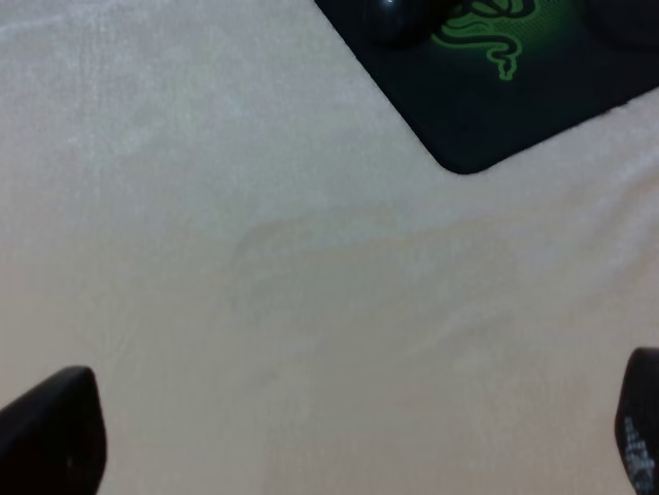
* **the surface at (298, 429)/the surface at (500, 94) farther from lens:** The surface at (500, 94)
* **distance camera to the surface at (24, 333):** 366 millimetres
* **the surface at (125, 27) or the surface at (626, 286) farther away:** The surface at (125, 27)
